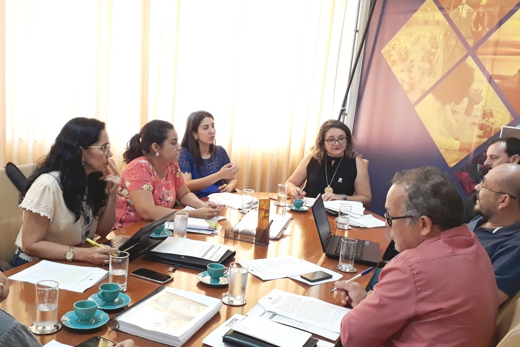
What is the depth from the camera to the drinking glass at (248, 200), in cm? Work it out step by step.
Edge pixels: (248, 188), (246, 212)
Actual span across the view ≈ 16.2 cm
Apparent span = √((248 - 246)² + (212 - 188)²) = 24 px
Focal length ≈ 480 px
Depth = focal length × actual span / apparent span = 480 × 16.2 / 24 = 324.0 cm
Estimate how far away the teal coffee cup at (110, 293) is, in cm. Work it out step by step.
Edge pixels: (98, 291), (120, 291)
Actual span across the view ≈ 7.4 cm
Apparent span = 120 - 98 = 22 px
Depth = focal length × actual span / apparent span = 480 × 7.4 / 22 = 161.5 cm
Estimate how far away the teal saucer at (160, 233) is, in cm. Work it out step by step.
Edge pixels: (149, 236), (172, 233)
Actual span across the view ≈ 11.5 cm
Apparent span = √((172 - 149)² + (236 - 233)²) = 23 px
Depth = focal length × actual span / apparent span = 480 × 11.5 / 23 = 240.0 cm
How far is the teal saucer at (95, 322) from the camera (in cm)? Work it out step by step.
Edge pixels: (60, 320), (109, 319)
Actual span across the view ≈ 14.7 cm
Apparent span = √((109 - 60)² + (320 - 319)²) = 49 px
Depth = focal length × actual span / apparent span = 480 × 14.7 / 49 = 144.0 cm
